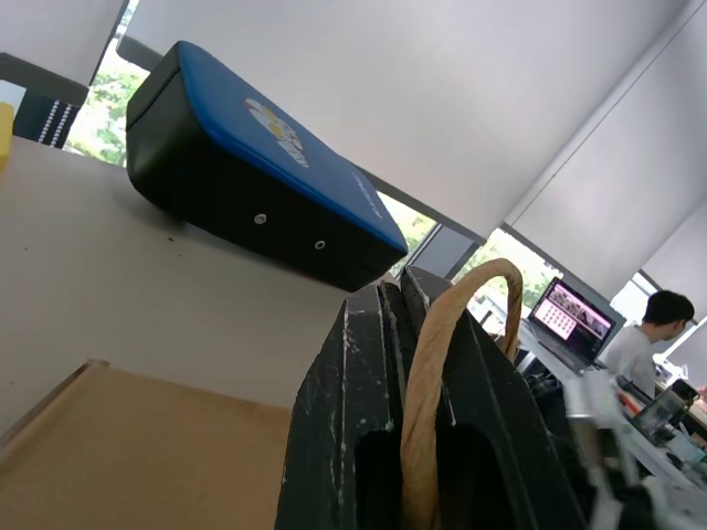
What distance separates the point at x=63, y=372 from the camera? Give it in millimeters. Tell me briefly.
Depth: 240 mm.

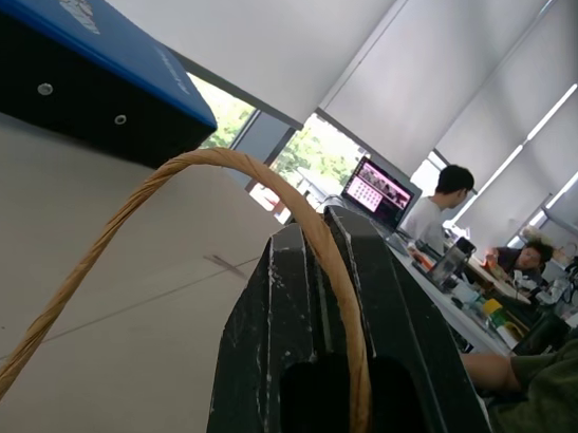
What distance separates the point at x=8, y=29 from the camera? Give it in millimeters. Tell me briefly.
Depth: 327 mm.

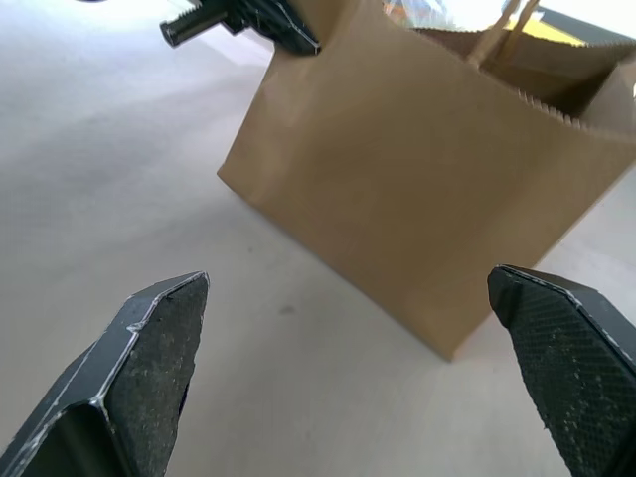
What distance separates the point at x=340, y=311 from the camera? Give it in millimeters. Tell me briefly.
Depth: 237 mm.

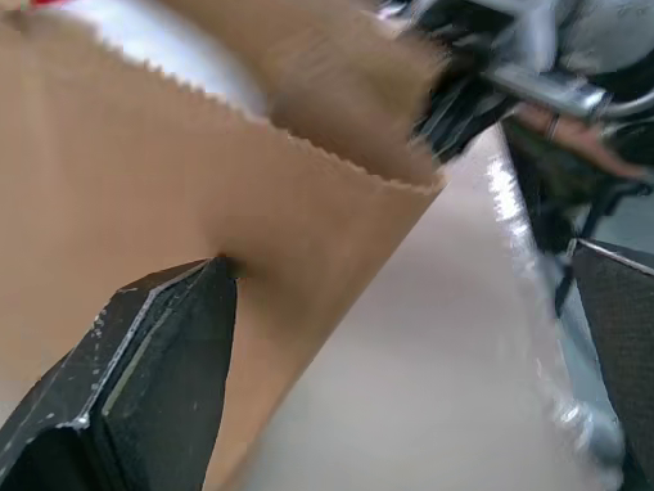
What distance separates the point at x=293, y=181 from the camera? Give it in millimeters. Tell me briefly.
Depth: 84 mm.

